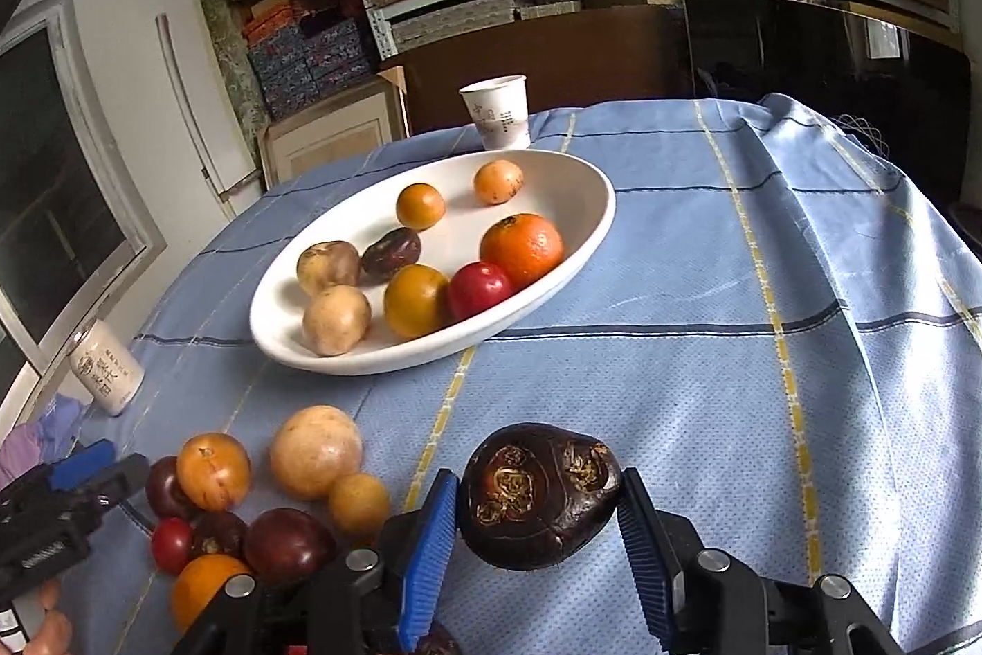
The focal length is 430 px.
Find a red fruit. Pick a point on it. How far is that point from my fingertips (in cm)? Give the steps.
Where the fingertips would meet: at (543, 489), depth ≈ 12.9 cm
Red fruit: at (481, 285), depth ≈ 19.5 cm
Ahead = object depth − fingertip depth = 19.5 − 12.9 = 6.6 cm
Right of the fingertips ≈ -2.9 cm
Down from the fingertips ≈ -7.7 cm
Distance = √(ahead² + right² + down²) = √(6.6² + (-2.9)² + (-7.7)²) = 10.5 cm
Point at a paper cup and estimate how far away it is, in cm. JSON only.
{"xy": [496, 104], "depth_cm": 38.7}
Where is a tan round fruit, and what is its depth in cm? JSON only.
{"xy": [315, 448], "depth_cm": 16.2}
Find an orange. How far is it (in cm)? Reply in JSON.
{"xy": [523, 244], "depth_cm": 20.6}
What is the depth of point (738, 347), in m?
0.190
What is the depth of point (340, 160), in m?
0.589
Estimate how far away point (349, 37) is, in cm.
102.0
